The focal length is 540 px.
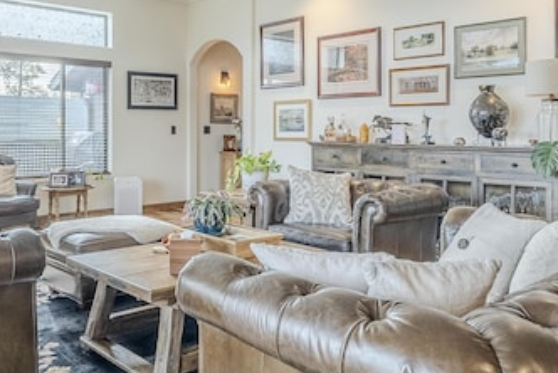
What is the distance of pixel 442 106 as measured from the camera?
5.21m

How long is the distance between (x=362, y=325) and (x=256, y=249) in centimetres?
58

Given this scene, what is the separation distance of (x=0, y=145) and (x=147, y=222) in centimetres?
314

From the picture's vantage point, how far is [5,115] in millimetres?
6091

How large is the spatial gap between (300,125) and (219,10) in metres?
2.16

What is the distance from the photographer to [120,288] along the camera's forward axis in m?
2.59

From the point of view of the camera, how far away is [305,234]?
4.24m

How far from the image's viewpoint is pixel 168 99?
7580mm

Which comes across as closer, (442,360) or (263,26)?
(442,360)

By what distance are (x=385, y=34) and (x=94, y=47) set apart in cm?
368

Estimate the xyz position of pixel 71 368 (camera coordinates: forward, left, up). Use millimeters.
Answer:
(2730, 1041, -901)

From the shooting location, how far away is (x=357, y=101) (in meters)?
5.86

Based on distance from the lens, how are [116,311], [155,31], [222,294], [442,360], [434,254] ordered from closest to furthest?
[442,360]
[222,294]
[116,311]
[434,254]
[155,31]

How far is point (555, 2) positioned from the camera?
14.7ft

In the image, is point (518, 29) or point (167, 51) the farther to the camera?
point (167, 51)

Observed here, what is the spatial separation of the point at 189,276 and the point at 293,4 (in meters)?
5.27

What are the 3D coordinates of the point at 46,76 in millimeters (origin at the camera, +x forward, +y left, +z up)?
(6394, 2915, 1369)

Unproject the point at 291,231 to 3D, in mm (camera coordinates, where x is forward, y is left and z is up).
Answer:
(4325, -80, -329)

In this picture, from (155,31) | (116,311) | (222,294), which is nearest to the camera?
(222,294)

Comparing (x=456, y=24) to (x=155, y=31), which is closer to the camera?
(x=456, y=24)

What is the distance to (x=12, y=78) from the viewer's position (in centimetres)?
610

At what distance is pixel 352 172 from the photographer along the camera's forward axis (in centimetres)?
545

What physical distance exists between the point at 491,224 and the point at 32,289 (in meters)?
1.81
